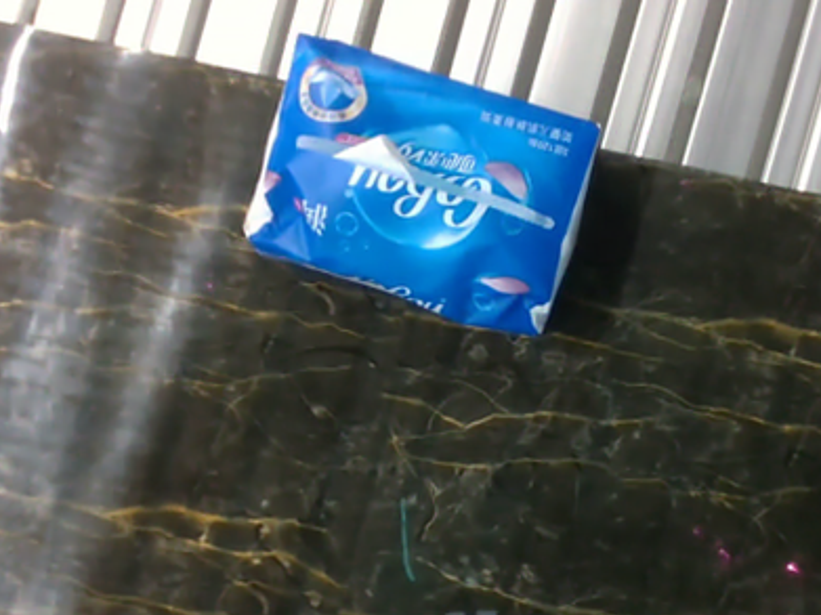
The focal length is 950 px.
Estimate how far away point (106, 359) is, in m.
0.454
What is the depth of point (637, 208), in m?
0.455
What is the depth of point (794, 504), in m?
0.455
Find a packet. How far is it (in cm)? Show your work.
Pixel: (425, 179)
Edge pixels: (269, 141), (573, 237)
Apparent size = √((573 - 269)² + (237 - 141)²) = 319 px
Physical size ≈ 13.7 cm
Distance from the camera = focal length × physical size / apparent size = 950 × 13.7 / 319 = 40.8 cm
